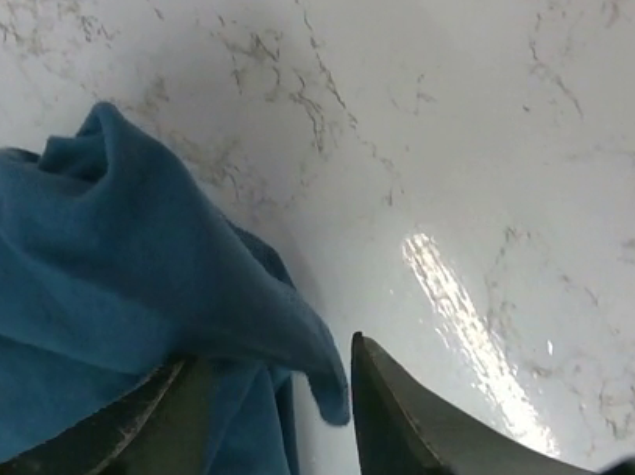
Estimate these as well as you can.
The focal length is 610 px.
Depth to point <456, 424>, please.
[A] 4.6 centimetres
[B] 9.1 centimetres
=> [B]
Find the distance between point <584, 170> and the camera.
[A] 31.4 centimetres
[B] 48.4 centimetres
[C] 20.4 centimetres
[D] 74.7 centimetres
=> [C]
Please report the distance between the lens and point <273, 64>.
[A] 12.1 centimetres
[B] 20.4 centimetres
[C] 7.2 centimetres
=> [B]
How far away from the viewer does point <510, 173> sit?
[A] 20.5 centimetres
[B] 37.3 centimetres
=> [A]
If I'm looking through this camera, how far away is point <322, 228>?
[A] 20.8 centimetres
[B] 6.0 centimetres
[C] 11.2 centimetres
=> [A]
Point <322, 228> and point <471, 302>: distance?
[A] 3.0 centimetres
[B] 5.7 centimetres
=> [B]
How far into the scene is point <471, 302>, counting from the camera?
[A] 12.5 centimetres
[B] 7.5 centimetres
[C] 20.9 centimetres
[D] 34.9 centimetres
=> [C]
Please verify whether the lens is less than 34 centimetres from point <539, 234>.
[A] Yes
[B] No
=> [A]
